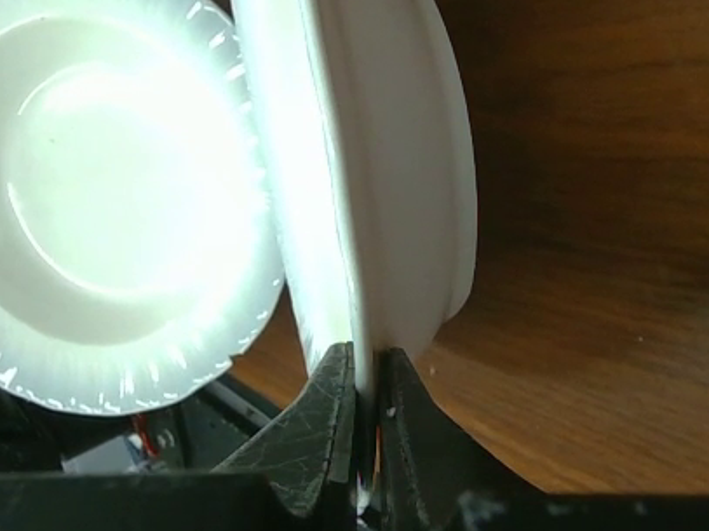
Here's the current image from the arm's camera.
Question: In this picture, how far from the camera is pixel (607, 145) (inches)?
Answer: roughly 6.8 inches

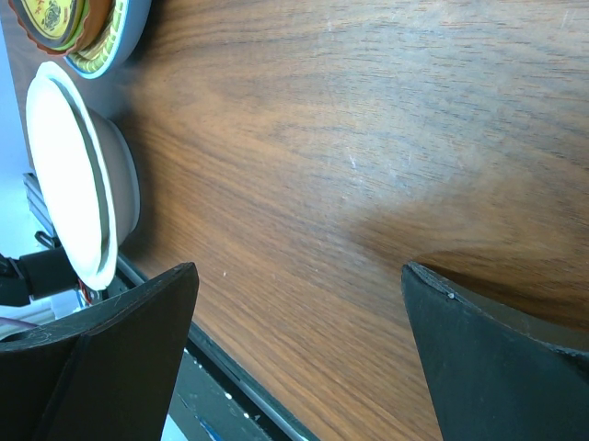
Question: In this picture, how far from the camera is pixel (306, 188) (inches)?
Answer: roughly 7.2 inches

